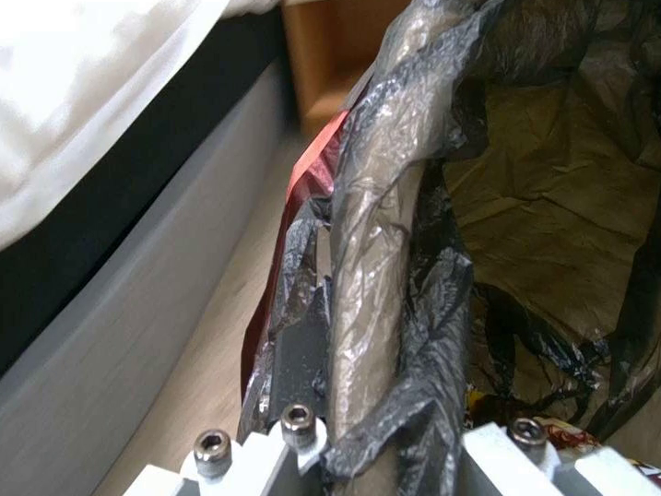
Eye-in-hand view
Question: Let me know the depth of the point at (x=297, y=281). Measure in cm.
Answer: 13.5 cm.

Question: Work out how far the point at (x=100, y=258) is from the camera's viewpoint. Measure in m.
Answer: 0.516 m.

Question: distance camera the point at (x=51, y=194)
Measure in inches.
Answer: 15.8 in.

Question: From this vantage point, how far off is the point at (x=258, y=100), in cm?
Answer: 80.5 cm.

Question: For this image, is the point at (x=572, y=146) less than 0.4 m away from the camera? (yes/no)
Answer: Yes.

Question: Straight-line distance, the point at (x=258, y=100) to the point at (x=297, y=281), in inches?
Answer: 27.9 in.

